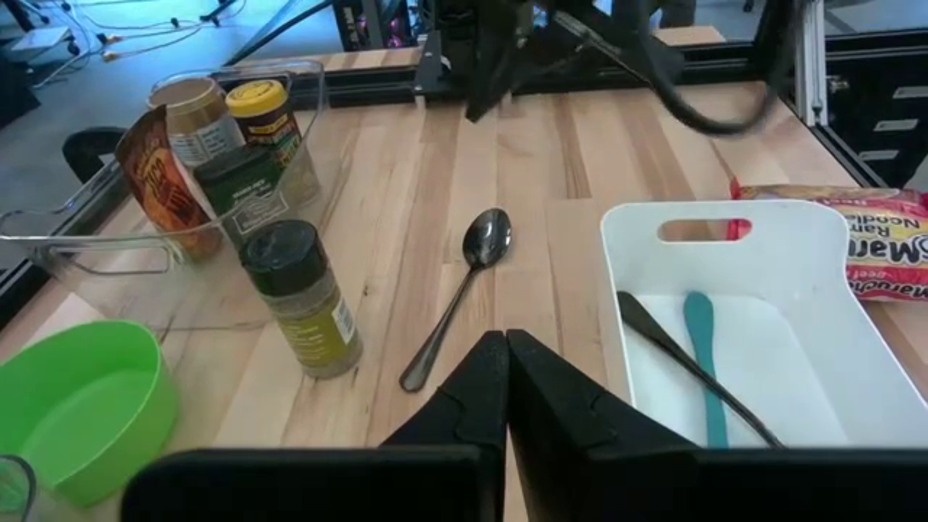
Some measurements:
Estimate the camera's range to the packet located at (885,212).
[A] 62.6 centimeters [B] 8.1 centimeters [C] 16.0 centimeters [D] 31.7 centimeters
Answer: [D] 31.7 centimeters
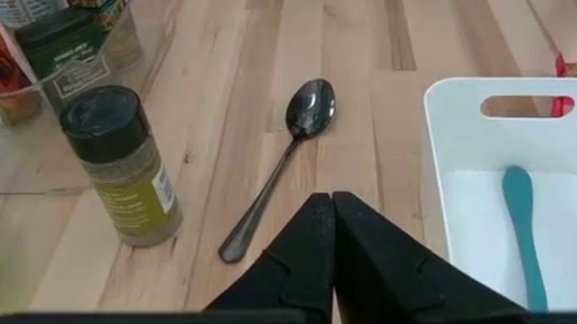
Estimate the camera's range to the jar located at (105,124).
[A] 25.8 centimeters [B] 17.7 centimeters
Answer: [A] 25.8 centimeters
